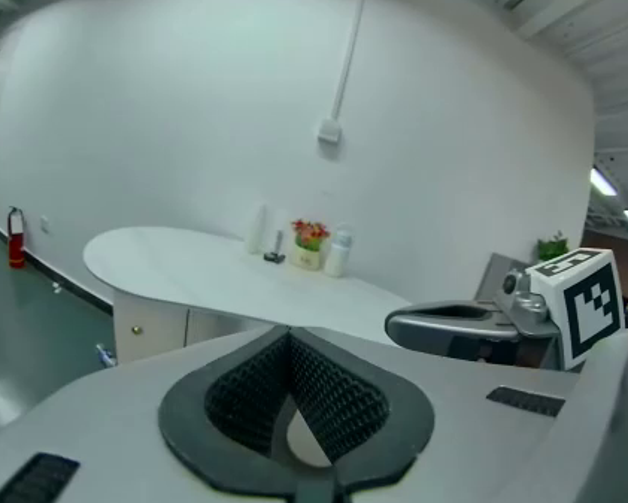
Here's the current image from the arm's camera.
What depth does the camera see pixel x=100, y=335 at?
95.5 cm

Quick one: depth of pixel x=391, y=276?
108.1 cm

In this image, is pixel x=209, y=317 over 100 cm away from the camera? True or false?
false

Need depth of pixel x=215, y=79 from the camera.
79.2 cm

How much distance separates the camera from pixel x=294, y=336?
11.0 cm

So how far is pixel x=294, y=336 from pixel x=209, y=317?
59.9 cm

